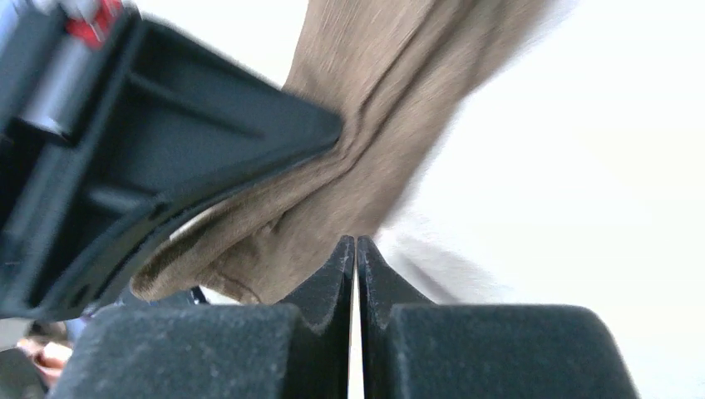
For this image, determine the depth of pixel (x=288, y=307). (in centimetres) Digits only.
3.5
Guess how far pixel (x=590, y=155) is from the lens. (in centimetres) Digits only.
11.7
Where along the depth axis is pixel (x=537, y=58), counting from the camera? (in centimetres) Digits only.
12.2
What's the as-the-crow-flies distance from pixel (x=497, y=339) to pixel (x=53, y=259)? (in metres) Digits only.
0.113
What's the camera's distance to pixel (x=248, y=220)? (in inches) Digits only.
6.6
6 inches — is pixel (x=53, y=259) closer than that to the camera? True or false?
True
